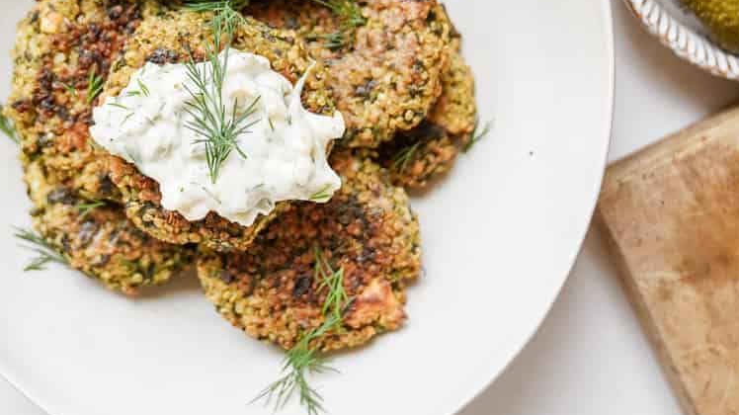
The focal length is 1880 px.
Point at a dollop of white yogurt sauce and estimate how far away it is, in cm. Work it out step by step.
Position in the image: (248, 165)
Edges: (94, 115), (334, 172)
Size in the image = √((334 - 94)² + (172 - 115)²) = 247 px
Real size ≈ 7.0 cm
Depth = focal length × real size / size in the image = 1880 × 7.0 / 247 = 53.3 cm
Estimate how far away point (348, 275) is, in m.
0.568
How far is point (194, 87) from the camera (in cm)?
53.2
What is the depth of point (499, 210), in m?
0.578
